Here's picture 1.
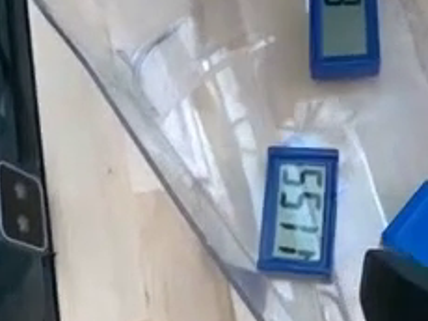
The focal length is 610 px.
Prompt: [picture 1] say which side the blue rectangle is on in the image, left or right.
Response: right

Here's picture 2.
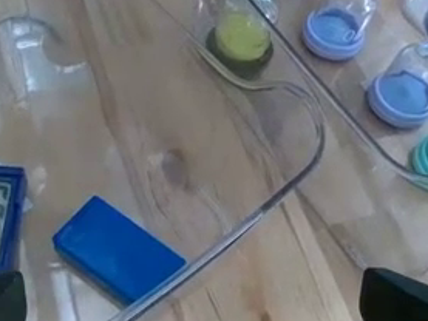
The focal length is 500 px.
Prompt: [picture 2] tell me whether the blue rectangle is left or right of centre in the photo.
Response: left

